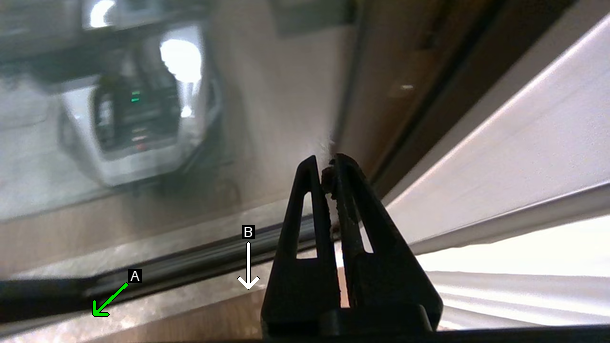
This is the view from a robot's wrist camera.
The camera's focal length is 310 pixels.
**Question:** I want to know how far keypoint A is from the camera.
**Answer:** ~1.002 m

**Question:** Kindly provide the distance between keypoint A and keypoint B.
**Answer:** ~0.510 m

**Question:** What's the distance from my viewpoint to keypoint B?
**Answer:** ~1.060 m

